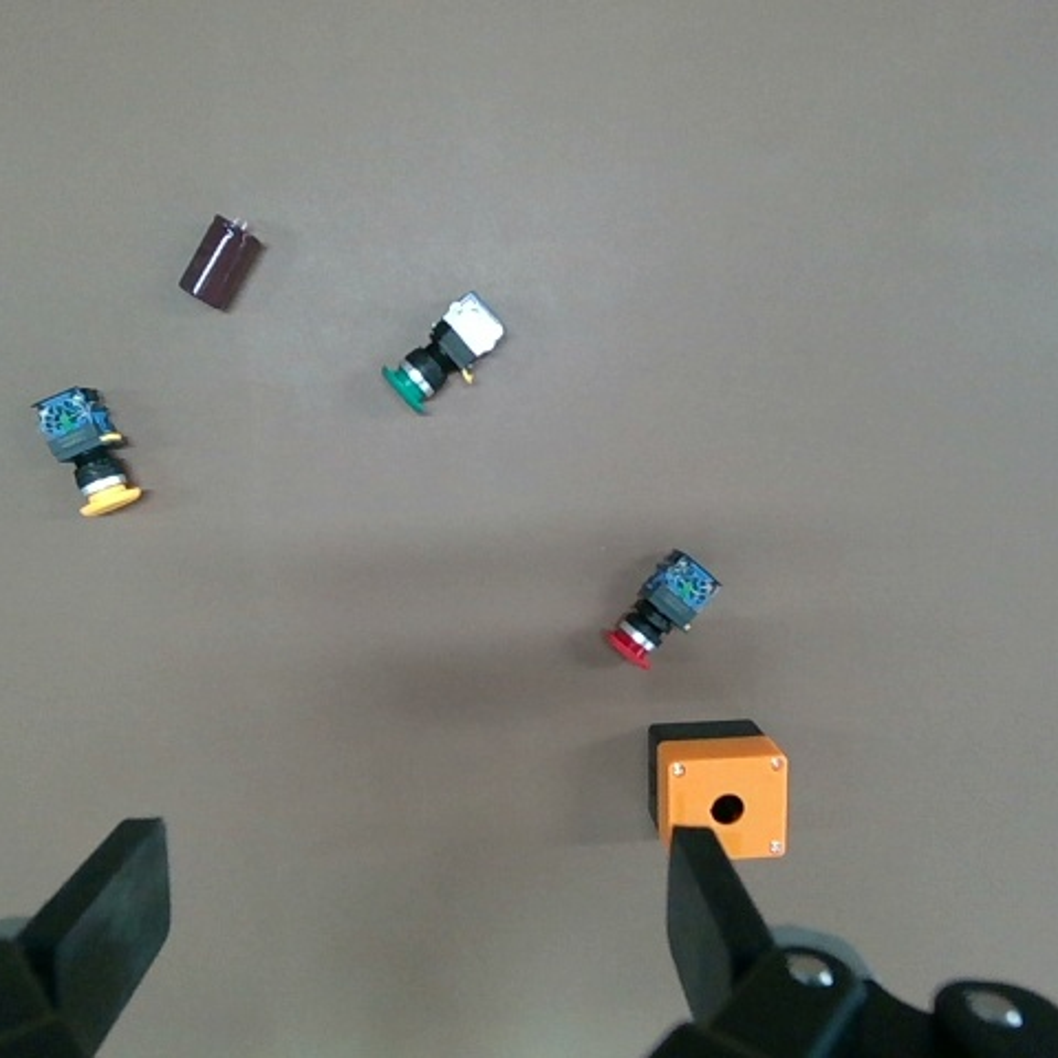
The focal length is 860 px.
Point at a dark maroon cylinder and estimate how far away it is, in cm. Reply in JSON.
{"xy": [228, 252], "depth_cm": 52.4}
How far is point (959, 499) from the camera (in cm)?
58.0
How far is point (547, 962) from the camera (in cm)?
63.2
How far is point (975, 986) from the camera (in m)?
0.10
